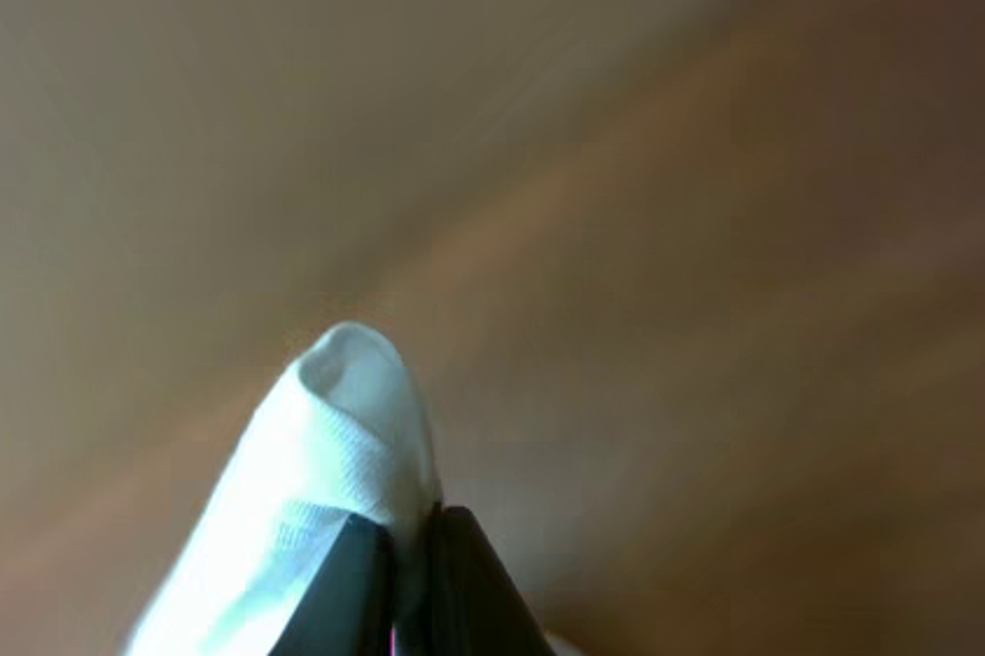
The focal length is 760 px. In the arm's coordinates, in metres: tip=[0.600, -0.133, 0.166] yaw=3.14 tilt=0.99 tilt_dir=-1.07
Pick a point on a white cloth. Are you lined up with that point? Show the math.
White cloth: at (330, 461)
Spot straight below the gripper: (764, 562)
Offset right in the picture ≈ -0.009 m
Offset up in the picture ≈ 0.009 m
Picture right, in the arm's axes = (cos(yaw), sin(yaw)) = (cos(3.14), sin(3.14)) = (-1.000, 0.002)
Picture up, in the arm's axes = (-sin(yaw), cos(yaw)) = (-0.002, -1.000)
Move = offset right × picture right + offset up × picture up = -0.009 × (-1.000, 0.002) + 0.009 × (-0.002, -1.000) = (0.009, -0.009) m
Target = tip + move = (0.600, -0.133) + (0.009, -0.009) = (0.609, -0.142) m
Distance to move = √(0.009² + (-0.009)²) = 0.013 m
Lined up (within 0.02 m)? 0.013 < 0.02, so yes
